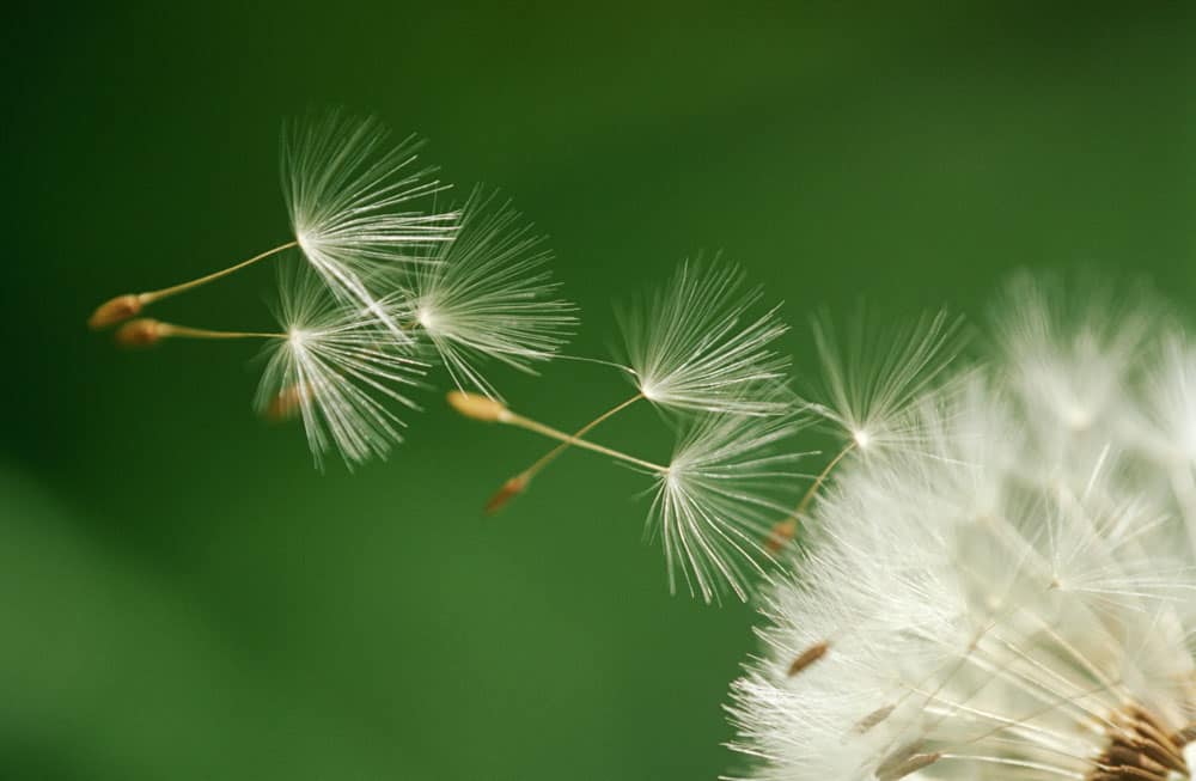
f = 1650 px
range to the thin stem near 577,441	3 inches
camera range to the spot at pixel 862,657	3 inches
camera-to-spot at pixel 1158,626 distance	3 inches
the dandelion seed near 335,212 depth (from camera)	3 inches
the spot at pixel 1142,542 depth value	4 inches
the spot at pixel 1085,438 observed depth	4 inches
